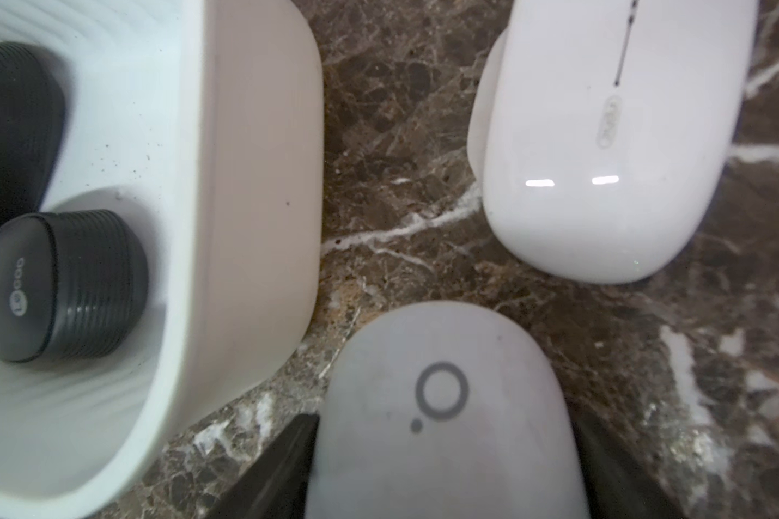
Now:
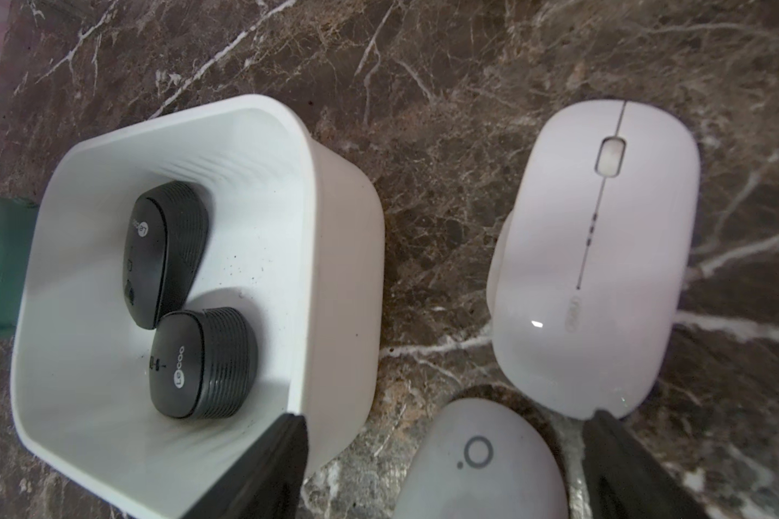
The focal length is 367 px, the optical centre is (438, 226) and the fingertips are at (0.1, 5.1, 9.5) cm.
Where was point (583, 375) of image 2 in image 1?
[617, 212]
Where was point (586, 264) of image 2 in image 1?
[628, 49]
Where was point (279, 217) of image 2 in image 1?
[168, 81]
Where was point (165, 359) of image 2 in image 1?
out of view
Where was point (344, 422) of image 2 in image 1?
[268, 343]
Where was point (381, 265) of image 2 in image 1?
[319, 130]
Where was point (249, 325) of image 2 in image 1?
[131, 232]
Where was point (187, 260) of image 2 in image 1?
[30, 153]
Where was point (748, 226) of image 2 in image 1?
out of view
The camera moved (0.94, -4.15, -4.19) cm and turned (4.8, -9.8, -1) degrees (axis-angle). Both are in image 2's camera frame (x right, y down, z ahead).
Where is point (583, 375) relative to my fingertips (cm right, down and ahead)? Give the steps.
Match in image 1: (617, 212)
Lens distortion: small
Without the rotation = (617, 212) rotated by (-4.8, 9.8, 1) degrees = (703, 247)
Parallax in y = 247 - 375 = -128 px
Pixels from centre = 247 - 226 = 21 px
Depth = (focal length * move down - pixels from centre * move ahead) / parallax = (367 * (-4.15) - 21 * (-4.19)) / (-128) = (-1523.05 - (-87.99)) / (-128) = -1435.06 / (-128) = 11.2 cm
Right of the camera ≈ 4.4 cm
Down from the camera ≈ 4.3 cm
From the fingertips = (right, down, depth) - fingertips = (4.4, 4.3, 11.2) - (0.1, 5.1, 9.5) = (4.3, -0.8, 1.7) cm
Between the fingers? no
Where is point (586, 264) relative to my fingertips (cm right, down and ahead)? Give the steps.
Match in image 1: (628, 49)
Lens distortion: small
Without the rotation = (628, 49) rotated by (-4.8, 9.8, 1) degrees = (710, 72)
Parallax in y = 72 - 264 = -192 px
Pixels from centre = 72 - 226 = -154 px
Depth = (focal length * move down - pixels from centre * move ahead) / parallax = (367 * (-4.15) - (-154) * (-4.19)) / (-192) = (-1523.05 - 645.26) / (-192) = -2168.31 / (-192) = 11.3 cm
Right of the camera = (x - centre x) * depth / focal length = (586 - 438) * 11.3 / 367 = 4.6 cm
Down from the camera = (y - centre y) * depth / focal length = (264 - 226) * 11.3 / 367 = 1.2 cm
From the fingertips = (right, down, depth) - fingertips = (4.6, 1.2, 11.3) - (0.1, 5.1, 9.5) = (4.5, -3.9, 1.8) cm
Between the fingers? no
